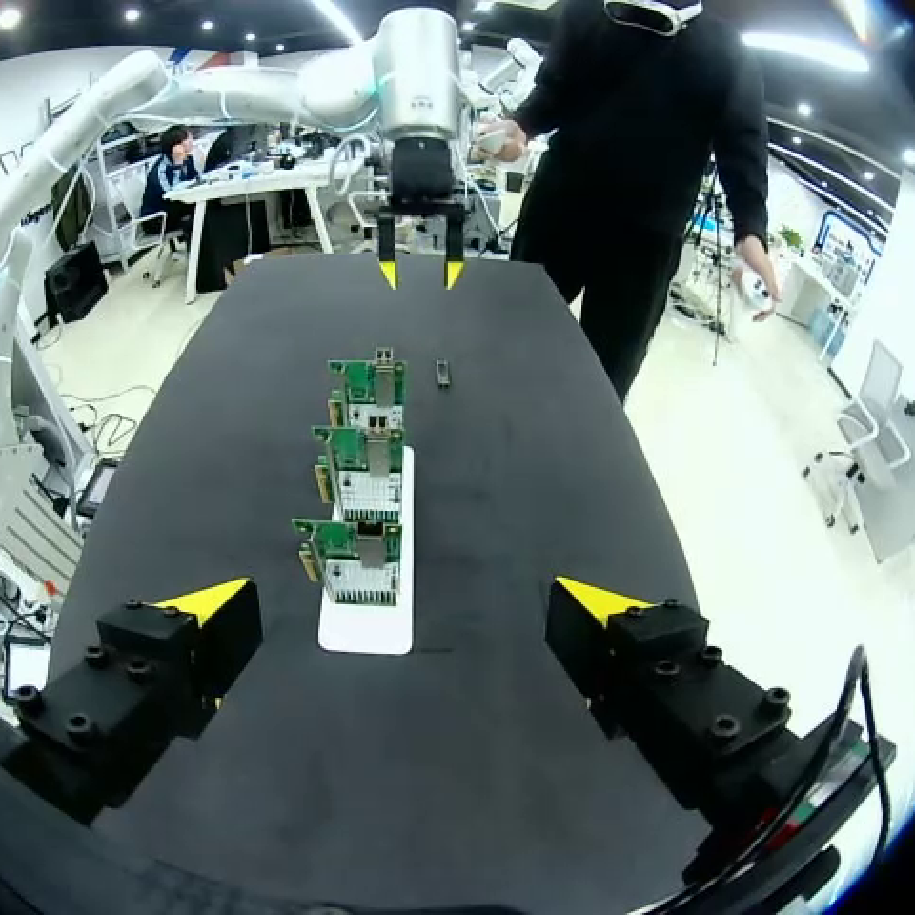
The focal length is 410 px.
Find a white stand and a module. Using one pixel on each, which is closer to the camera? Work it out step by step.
White stand: at (349, 628), depth ≈ 31.6 cm
Module: at (353, 557), depth ≈ 24.2 cm
Depths: 24.2 < 31.6
Closer: module
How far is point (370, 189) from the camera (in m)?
2.239
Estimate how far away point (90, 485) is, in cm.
84.9
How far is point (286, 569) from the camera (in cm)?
35.2
